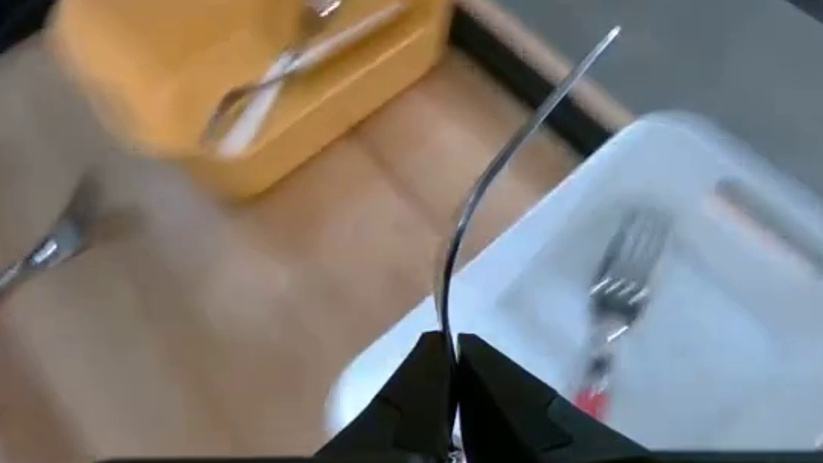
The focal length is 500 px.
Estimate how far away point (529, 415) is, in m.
0.068
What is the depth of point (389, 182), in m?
0.298
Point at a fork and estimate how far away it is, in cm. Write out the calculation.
Position in the image: (636, 245)
Endpoints: (590, 301), (638, 318)
Span in the image = √((638 − 590)² + (318 − 301)²) = 51 px
Real span ≈ 2.5 cm
Depth = focal length × real span ÷ span in the image = 500 × 2.5 ÷ 51 = 24.5 cm
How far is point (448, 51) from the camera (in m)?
0.325
